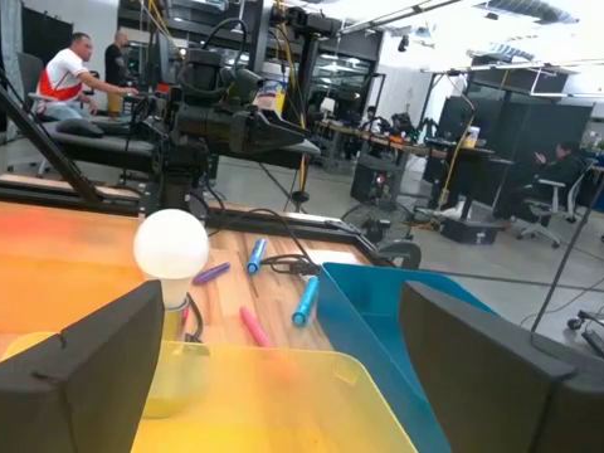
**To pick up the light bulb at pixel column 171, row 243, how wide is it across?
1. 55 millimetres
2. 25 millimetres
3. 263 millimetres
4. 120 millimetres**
1

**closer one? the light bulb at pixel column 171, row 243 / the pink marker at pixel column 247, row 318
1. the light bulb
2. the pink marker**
1

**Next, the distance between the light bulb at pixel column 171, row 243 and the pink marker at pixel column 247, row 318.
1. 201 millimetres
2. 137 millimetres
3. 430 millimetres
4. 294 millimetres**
1

